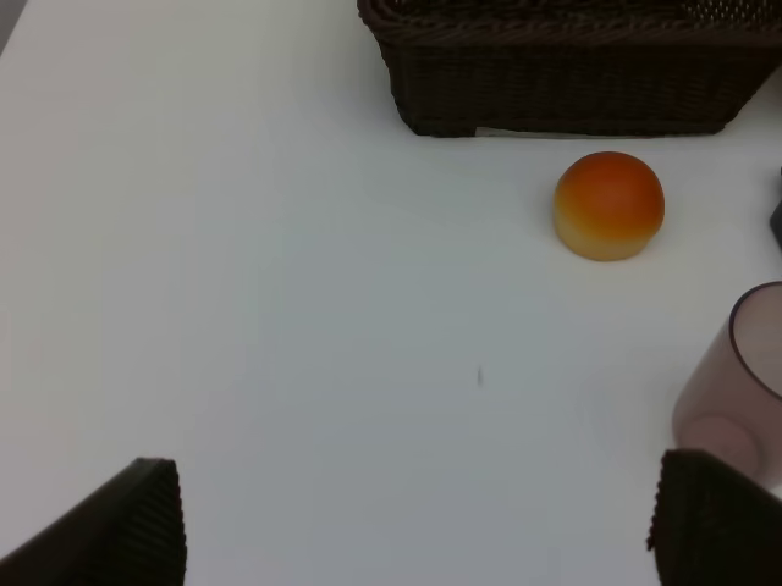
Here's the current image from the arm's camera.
The fruit at (609, 202) or the mauve cup: which is closer to the fingertips of the gripper?
The mauve cup
moving the dark basket at (644, 67) right: does that increase its distance from the gripper? Return a boolean.
True
To get the dark basket at (644, 67) onto the mauve cup, is the required image direction down or up?
Down
